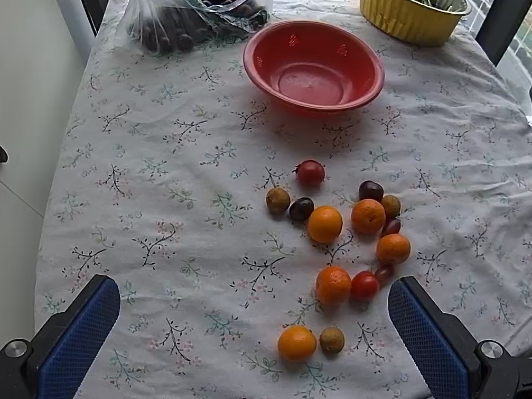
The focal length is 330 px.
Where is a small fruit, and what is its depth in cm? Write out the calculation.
Pixel: (325, 224)
Edges: (314, 245), (333, 207)
Apparent size = sqrt((333 - 314)**2 + (245 - 207)**2) = 42 px
Actual size ~ 4.5 cm
Distance = focal length * actual size / apparent size = 330 * 4.5 / 42 = 35.4 cm
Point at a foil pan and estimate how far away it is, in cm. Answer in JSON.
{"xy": [412, 12], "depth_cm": 46.9}
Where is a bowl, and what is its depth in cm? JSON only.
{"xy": [313, 68], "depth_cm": 48.8}
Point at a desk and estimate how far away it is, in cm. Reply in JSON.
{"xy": [169, 144], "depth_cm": 41.8}
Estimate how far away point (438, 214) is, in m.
0.366
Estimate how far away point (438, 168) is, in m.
0.403
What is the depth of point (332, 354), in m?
0.296
